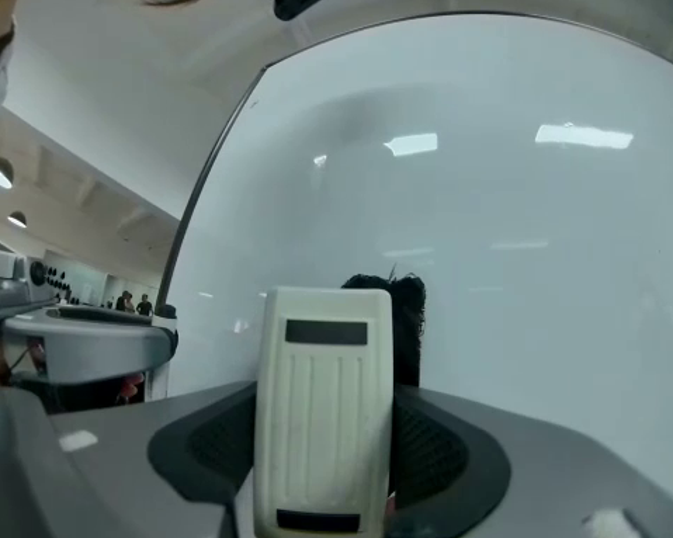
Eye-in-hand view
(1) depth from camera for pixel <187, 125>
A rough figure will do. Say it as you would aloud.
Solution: One hundred seventy-five centimetres.
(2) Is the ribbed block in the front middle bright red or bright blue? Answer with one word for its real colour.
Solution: Cream
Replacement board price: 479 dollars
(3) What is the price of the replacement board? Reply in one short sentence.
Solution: The replacement board costs 479 dollars.
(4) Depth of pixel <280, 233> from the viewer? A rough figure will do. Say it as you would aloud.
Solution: Seventeen centimetres.
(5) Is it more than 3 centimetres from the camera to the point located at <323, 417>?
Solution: Yes.
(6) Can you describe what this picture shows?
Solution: A pale ribbed block and grey equipment sit in front of a large shiny white board, with a dark fuzzy shape behind the block and a bright room with a few people off to the left.
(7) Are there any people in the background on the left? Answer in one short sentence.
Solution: Yes, a few people can be seen far off on the left.
